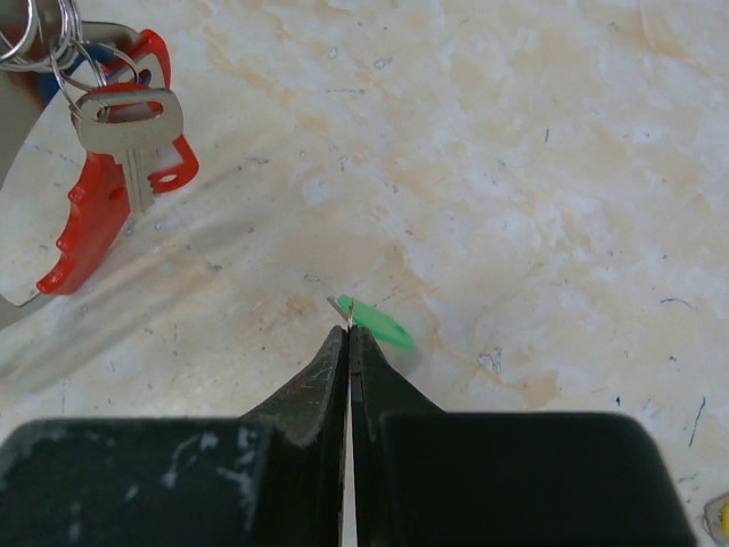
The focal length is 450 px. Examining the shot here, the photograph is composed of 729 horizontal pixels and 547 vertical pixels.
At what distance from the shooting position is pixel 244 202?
20.2cm

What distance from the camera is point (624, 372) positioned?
204mm

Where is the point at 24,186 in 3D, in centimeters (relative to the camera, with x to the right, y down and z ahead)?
(-14.9, -4.0, 19.3)

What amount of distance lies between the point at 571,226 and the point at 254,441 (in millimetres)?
217

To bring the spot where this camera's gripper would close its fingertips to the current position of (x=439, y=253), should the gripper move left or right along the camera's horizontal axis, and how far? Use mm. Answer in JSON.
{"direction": "right", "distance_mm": 38}

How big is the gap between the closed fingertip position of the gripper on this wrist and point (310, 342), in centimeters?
4.8

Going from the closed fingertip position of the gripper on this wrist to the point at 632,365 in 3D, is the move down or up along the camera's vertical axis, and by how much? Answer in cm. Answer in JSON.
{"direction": "down", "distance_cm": 2.1}

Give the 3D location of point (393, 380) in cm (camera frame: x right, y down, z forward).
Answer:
(0.6, 2.2, 9.8)

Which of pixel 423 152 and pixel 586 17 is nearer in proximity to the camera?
pixel 423 152

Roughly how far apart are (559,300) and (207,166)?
17.4 cm

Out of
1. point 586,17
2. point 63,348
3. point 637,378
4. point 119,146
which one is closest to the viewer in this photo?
point 119,146

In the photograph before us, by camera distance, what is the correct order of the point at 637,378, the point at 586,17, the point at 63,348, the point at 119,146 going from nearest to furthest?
the point at 119,146 < the point at 63,348 < the point at 637,378 < the point at 586,17

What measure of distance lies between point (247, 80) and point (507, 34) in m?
0.139

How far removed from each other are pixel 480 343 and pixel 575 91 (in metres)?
0.145

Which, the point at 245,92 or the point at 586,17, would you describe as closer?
the point at 245,92

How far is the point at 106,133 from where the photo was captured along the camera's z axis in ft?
0.425

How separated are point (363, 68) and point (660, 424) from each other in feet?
0.719

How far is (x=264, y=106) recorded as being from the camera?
21.3cm

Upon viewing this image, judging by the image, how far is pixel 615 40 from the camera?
24.3cm

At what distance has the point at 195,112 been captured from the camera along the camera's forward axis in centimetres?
20.9

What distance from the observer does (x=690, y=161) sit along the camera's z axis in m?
0.232

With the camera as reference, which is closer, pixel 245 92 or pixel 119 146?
pixel 119 146

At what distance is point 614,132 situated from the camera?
230 mm

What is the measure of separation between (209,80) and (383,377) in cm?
18.1

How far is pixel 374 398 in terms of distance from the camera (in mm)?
87

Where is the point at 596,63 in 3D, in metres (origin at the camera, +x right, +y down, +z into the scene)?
(0.125, -0.115, 0.238)

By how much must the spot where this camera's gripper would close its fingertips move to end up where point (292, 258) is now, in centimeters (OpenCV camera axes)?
(-2.8, -2.9, 5.0)
